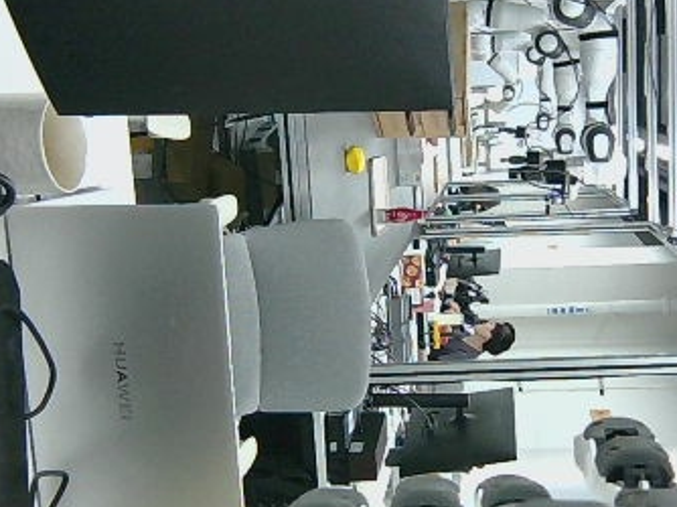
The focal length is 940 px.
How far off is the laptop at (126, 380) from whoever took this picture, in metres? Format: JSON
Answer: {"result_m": 0.846}
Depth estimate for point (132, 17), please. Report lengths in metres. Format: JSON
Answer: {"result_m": 0.717}
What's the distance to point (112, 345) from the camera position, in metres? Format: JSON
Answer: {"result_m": 0.841}
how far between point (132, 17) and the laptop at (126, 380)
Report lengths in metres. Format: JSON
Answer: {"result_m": 0.314}
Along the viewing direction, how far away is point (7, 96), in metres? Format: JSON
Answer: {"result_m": 0.793}
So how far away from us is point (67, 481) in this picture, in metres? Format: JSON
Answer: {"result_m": 0.874}
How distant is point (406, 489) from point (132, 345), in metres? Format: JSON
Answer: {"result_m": 0.710}
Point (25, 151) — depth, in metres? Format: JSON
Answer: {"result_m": 0.757}
